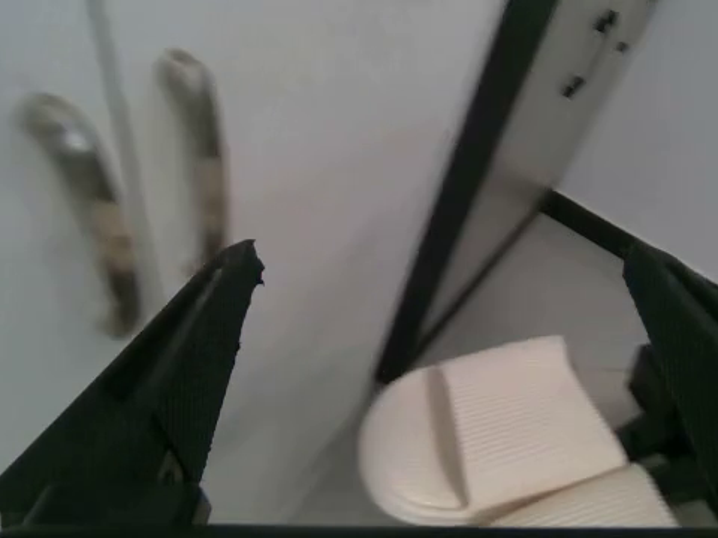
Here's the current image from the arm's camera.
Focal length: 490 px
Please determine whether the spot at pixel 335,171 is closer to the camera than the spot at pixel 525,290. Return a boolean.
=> True
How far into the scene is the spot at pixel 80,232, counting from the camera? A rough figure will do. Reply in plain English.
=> Roughly 174 millimeters.
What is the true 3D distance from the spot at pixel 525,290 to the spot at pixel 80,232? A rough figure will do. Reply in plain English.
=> Roughly 996 millimeters.
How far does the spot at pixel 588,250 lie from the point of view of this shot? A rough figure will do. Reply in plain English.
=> 1206 millimeters, roughly.
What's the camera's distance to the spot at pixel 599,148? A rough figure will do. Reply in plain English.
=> Depth: 1036 millimeters.
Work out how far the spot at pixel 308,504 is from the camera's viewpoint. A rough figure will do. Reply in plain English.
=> It's 700 millimeters away.
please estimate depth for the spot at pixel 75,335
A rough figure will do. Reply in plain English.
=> Depth: 190 millimeters.
